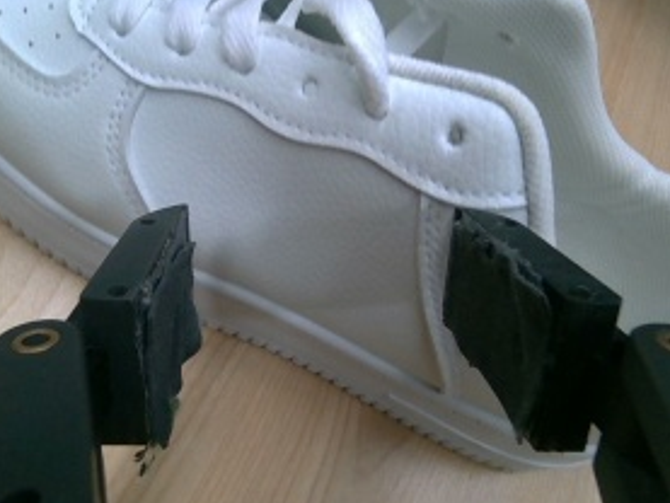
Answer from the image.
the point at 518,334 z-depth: 8.1 centimeters
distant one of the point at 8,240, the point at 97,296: the point at 8,240
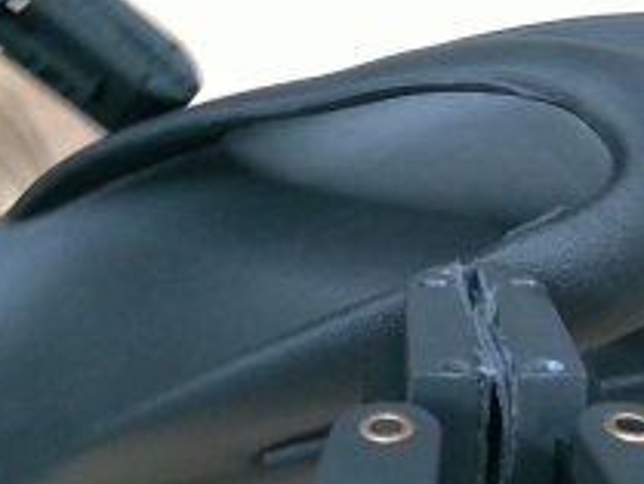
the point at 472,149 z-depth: 14.8 centimeters
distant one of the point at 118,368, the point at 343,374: the point at 118,368
